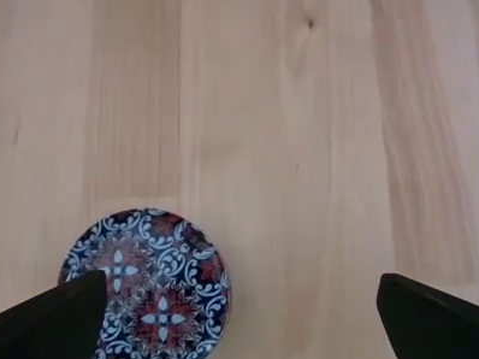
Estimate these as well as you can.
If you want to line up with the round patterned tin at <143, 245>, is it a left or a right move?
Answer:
left
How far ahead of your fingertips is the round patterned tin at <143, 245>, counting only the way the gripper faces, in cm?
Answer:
3.0cm
